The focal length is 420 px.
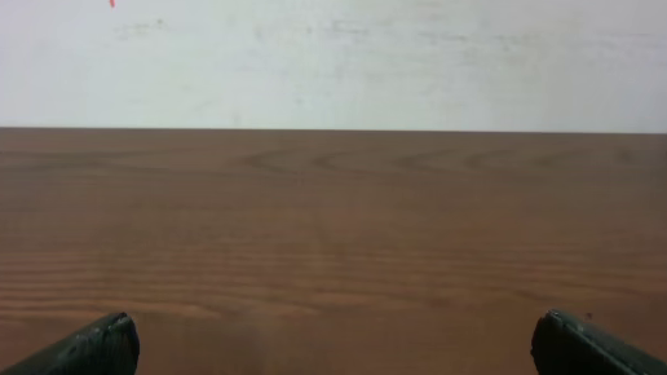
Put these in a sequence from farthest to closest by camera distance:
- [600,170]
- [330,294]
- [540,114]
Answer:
[540,114] → [600,170] → [330,294]

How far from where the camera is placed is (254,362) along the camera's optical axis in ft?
0.919

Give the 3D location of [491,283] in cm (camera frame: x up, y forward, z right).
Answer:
(-8.3, 35.8, 13.6)

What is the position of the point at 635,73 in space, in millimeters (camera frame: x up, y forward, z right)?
(176, 633, 464)

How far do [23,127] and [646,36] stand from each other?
900 millimetres

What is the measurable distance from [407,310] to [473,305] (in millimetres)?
55

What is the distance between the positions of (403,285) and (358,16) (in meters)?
0.369

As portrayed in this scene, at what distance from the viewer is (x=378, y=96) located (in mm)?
611

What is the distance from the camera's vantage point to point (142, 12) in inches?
20.64

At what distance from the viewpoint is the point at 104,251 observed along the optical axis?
367 mm

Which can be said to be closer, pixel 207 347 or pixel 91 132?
pixel 207 347

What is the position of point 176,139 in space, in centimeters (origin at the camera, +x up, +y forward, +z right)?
(6.6, 57.0, -21.3)

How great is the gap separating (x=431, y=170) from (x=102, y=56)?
45.0 cm

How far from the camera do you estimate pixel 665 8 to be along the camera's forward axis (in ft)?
1.929

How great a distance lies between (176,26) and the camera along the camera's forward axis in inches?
21.10

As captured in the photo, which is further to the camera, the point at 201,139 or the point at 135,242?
the point at 201,139

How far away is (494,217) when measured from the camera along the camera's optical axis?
446 mm

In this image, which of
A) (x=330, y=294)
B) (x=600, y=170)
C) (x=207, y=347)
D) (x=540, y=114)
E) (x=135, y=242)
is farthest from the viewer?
(x=540, y=114)

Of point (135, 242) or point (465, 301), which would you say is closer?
point (465, 301)

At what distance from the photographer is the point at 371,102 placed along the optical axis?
61.5 centimetres

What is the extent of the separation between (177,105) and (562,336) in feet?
1.928

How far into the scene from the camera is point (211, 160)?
52.0 cm

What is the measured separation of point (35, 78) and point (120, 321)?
0.601 metres
